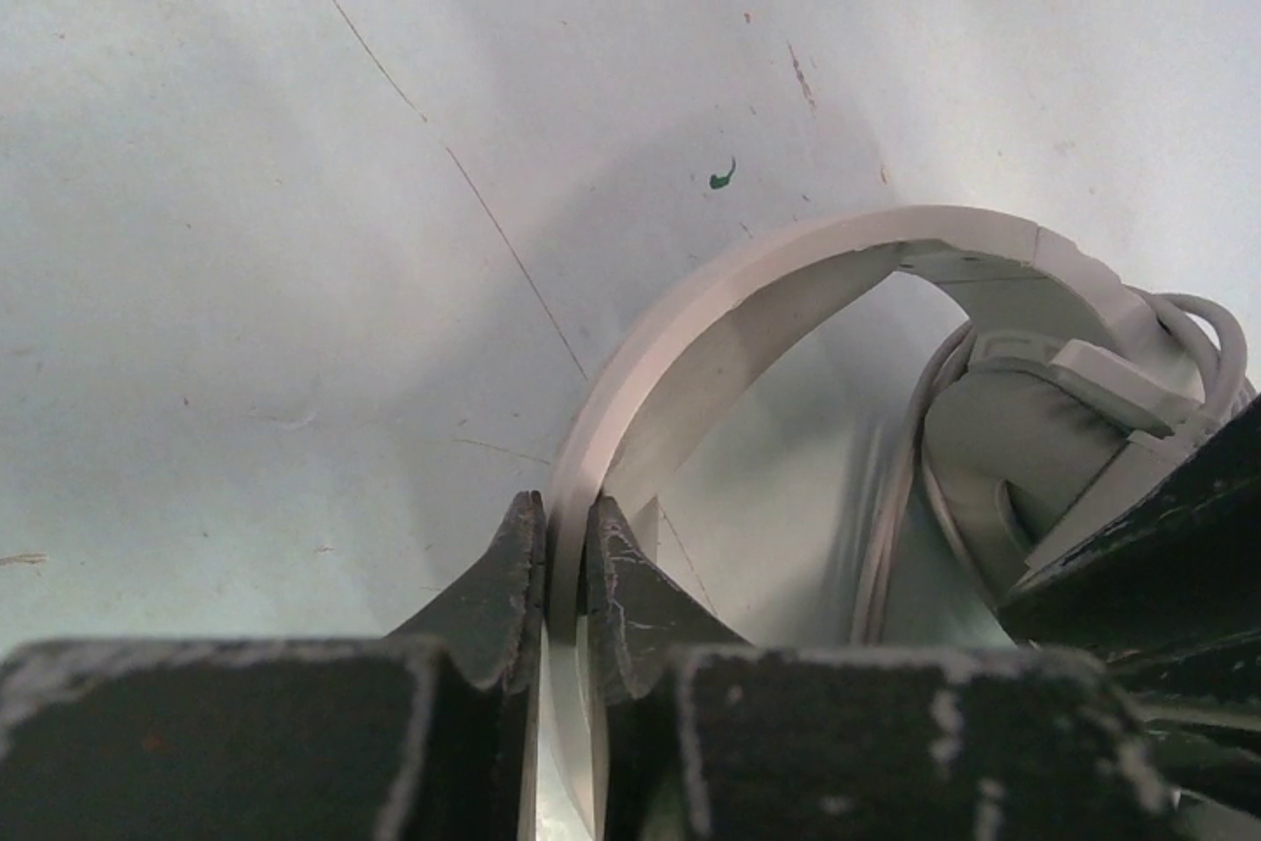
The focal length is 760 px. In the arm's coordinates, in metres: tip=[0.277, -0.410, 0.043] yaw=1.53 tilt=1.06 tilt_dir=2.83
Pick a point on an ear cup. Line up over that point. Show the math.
Ear cup: at (1021, 445)
Spot straight below the gripper: (511, 511)
Gap right in the picture ≈ 0.108 m
Gap up in the picture ≈ 0.015 m
Picture right, in the arm's axes = (cos(yaw), sin(yaw)) = (cos(1.53), sin(1.53)) = (0.041, 0.999)
Picture up, in the arm's axes = (-sin(yaw), cos(yaw)) = (-0.999, 0.041)
Move = gap right × picture right + gap up × picture up = 0.108 × (0.041, 0.999) + 0.015 × (-0.999, 0.041) = (-0.011, 0.109) m
Target = tip + move = (0.277, -0.410) + (-0.011, 0.109) = (0.266, -0.301) m
Length of the move = √((-0.011)² + 0.109²) = 0.110 m
Lined up before the move (within 0.02 m)? 0.110 ≥ 0.02, so no
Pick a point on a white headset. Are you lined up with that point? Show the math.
White headset: at (1079, 386)
Spot straight below the gripper: (511, 511)
Gap right in the picture ≈ 0.098 m
Gap up in the picture ≈ 0.026 m
Picture right, in the arm's axes = (cos(yaw), sin(yaw)) = (cos(1.53), sin(1.53)) = (0.041, 0.999)
Picture up, in the arm's axes = (-sin(yaw), cos(yaw)) = (-0.999, 0.041)
Move = gap right × picture right + gap up × picture up = 0.098 × (0.041, 0.999) + 0.026 × (-0.999, 0.041) = (-0.022, 0.099) m
Target = tip + move = (0.277, -0.410) + (-0.022, 0.099) = (0.255, -0.311) m
Length of the move = √((-0.022)² + 0.099²) = 0.101 m
Lined up (within 0.02 m)? 0.101 ≥ 0.02, so no
